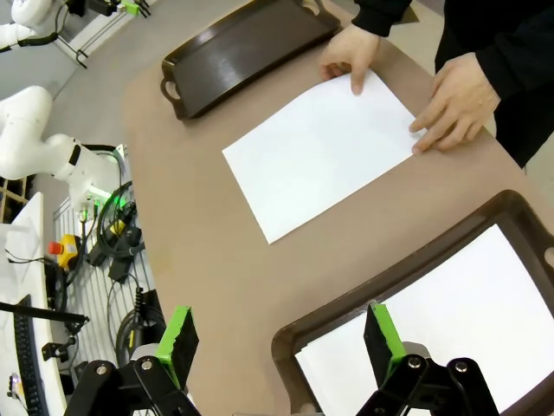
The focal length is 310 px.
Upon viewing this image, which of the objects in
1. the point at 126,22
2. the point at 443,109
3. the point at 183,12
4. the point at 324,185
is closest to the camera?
the point at 443,109

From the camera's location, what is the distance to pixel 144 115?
0.691 m

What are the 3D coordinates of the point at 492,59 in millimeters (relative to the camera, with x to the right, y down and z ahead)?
(273, -202, 293)

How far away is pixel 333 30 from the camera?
21.25 inches

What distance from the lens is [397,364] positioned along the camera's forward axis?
0.293 ft

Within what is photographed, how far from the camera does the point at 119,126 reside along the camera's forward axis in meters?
2.253

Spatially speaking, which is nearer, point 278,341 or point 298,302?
point 278,341

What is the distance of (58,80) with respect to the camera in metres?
3.231

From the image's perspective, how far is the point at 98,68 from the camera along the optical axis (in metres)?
2.979

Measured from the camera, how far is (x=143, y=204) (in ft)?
1.914

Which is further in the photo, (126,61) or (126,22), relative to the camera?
(126,22)

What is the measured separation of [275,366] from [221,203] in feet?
0.890

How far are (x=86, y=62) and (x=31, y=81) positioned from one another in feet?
2.807

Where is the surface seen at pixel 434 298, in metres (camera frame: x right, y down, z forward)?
(0.192, 0.099, 0.345)

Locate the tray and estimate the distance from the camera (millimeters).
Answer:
[450,329], 324 millimeters

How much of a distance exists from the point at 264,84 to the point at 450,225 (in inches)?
16.78

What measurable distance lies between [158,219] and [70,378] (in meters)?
0.610

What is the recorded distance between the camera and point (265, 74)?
585 millimetres
